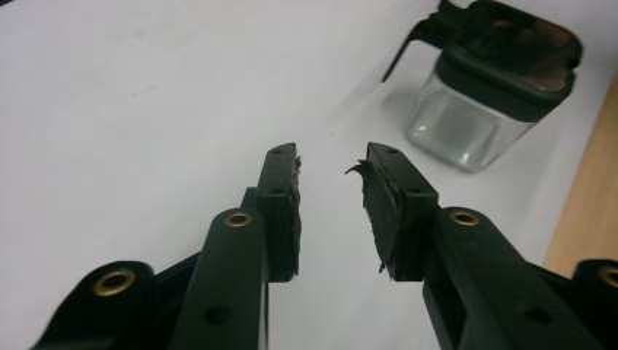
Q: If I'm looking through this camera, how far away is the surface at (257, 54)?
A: About 0.292 m
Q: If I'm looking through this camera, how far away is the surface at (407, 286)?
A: About 0.204 m
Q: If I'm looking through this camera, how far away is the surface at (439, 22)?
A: About 0.198 m
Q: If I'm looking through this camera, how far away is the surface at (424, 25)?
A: About 0.207 m
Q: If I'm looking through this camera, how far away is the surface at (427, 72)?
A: About 0.301 m
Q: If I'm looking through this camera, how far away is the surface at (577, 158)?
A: About 0.266 m
